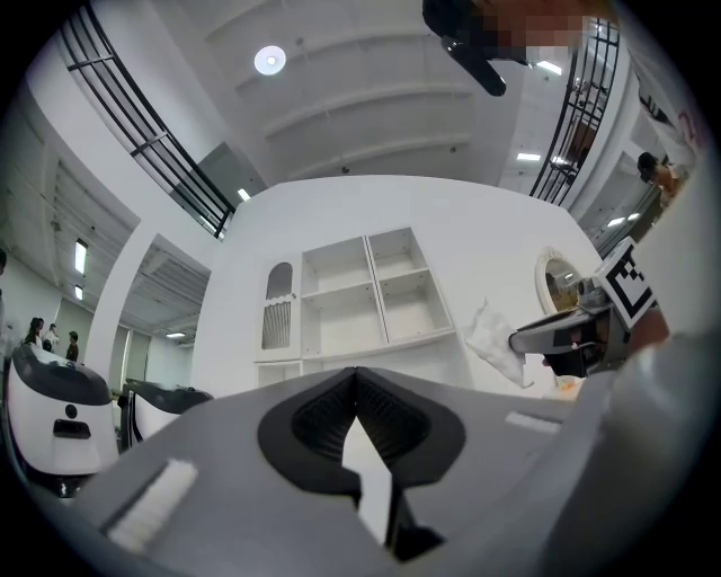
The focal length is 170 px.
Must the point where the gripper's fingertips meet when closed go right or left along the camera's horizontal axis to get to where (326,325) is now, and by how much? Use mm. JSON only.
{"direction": "left", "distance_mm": 206}

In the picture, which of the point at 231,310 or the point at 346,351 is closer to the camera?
the point at 346,351

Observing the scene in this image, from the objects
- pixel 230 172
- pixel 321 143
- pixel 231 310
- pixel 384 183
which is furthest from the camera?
pixel 321 143

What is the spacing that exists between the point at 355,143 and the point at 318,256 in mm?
4418

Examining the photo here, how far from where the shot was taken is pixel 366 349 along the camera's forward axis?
2.299 feet

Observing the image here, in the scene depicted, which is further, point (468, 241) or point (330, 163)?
point (330, 163)

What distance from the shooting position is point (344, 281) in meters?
1.17

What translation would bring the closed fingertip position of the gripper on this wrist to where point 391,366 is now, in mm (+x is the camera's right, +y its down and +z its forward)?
(175, 380, 754)

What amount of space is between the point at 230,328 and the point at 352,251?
1.20 metres

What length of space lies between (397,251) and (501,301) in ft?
2.46

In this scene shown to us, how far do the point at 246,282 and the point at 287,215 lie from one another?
2.778ft

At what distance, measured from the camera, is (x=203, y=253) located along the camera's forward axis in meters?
1.57

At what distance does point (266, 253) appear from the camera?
1.51 m

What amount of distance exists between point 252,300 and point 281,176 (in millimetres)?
4301

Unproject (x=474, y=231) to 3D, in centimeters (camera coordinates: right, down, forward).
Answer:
(89.3, -42.3, 111.6)

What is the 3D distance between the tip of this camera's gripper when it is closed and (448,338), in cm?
78.5

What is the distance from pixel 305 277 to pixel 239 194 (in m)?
4.58

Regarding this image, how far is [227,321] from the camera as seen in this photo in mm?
1267

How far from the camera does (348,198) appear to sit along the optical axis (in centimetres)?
160.1

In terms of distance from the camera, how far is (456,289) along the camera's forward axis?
963 mm

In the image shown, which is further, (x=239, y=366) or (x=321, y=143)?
(x=321, y=143)

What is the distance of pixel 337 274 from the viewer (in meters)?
1.20

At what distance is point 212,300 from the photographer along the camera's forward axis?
144.9 cm

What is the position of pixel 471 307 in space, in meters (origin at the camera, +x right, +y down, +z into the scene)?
(0.672, 0.119, 0.894)

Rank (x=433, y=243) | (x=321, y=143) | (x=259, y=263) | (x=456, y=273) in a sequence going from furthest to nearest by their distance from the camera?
1. (x=321, y=143)
2. (x=259, y=263)
3. (x=433, y=243)
4. (x=456, y=273)

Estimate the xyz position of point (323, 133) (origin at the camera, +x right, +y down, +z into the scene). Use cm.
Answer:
(-83.6, -381.5, 334.1)

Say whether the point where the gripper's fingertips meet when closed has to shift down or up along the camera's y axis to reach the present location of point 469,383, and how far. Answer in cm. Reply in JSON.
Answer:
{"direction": "down", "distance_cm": 33.6}
